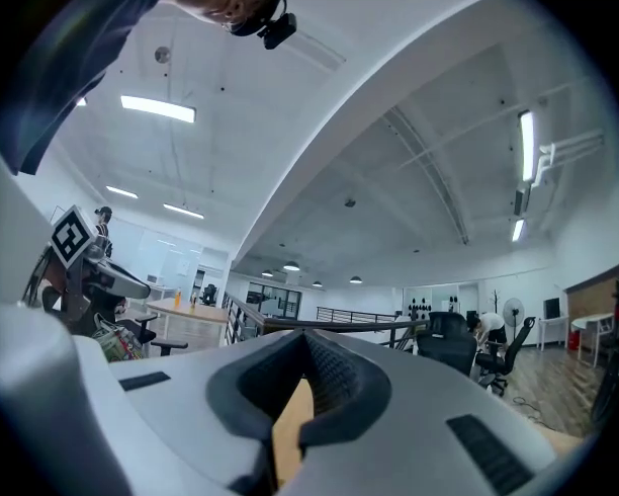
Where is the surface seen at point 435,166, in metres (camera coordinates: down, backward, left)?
(-1.368, -1.954, -2.079)

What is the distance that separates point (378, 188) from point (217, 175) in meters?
3.578

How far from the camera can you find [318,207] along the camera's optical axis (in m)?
3.795

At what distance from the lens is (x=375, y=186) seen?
2862 millimetres

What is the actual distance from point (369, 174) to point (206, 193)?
4163 millimetres

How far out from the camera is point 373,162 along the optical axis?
7.696 ft

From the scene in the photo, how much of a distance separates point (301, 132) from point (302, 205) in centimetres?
192.2

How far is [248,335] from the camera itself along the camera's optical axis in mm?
1188

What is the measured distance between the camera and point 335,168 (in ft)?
8.625

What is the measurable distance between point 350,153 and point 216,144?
242.4 cm

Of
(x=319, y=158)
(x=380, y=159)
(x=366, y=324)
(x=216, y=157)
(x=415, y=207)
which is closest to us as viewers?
(x=319, y=158)

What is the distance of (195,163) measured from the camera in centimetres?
270.6

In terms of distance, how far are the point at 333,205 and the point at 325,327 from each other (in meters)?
3.127

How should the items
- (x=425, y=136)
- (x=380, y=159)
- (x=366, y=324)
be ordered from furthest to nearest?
(x=380, y=159), (x=425, y=136), (x=366, y=324)

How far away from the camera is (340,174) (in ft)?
9.028

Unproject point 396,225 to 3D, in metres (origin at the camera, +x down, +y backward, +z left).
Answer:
(-0.648, -3.908, -2.433)

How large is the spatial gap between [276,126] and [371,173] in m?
1.826

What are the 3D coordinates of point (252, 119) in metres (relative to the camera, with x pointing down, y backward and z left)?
(-1.988, -1.894, 0.871)

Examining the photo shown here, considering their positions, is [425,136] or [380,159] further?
[380,159]

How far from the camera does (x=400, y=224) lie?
3838mm

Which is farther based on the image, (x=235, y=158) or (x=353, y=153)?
(x=235, y=158)

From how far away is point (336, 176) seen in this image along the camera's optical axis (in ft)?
9.227
